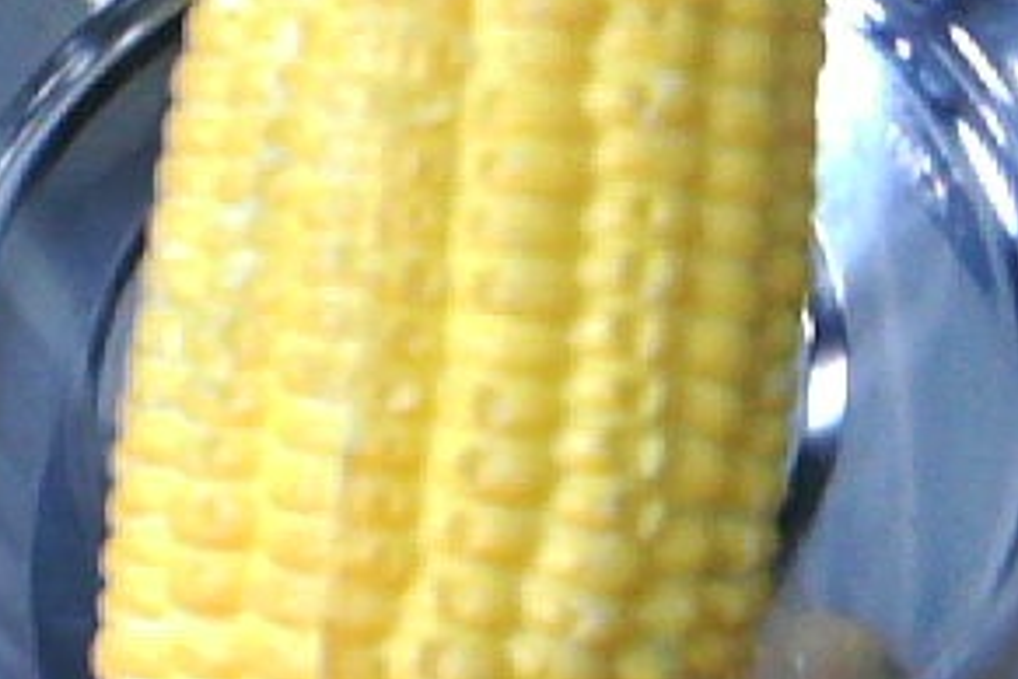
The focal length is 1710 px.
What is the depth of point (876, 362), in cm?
28.5
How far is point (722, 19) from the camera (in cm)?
9.8
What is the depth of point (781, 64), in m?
0.100
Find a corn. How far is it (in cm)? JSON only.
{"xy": [460, 414], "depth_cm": 9.4}
